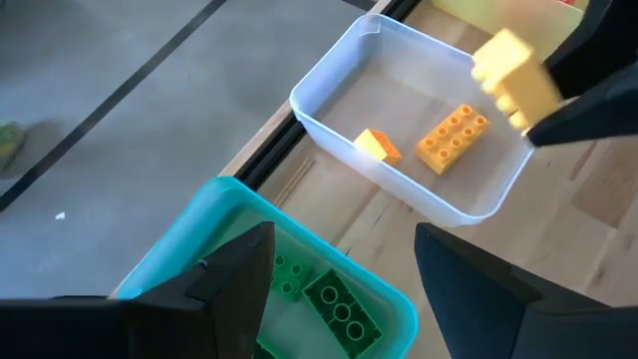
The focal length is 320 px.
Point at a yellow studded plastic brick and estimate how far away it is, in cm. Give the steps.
Pixel: (457, 133)
Endpoints: (426, 161), (478, 113)
Span in pixels = √((478 - 426)² + (161 - 113)²) = 71 px
Physical span ≈ 6.6 cm
Distance from the camera = focal length · physical span / span in pixels = 320 · 6.6 / 71 = 29.7 cm
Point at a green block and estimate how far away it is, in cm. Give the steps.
Pixel: (355, 330)
Endpoints: (327, 324), (358, 302)
Span in pixels = √((358 - 327)² + (324 - 302)²) = 38 px
Physical span ≈ 2.9 cm
Distance from the camera = focal length · physical span / span in pixels = 320 · 2.9 / 38 = 24.4 cm
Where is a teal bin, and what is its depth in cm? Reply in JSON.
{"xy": [226, 208], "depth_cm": 29.4}
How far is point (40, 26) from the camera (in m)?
1.852
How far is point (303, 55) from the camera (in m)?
1.492
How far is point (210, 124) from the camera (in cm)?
141.9
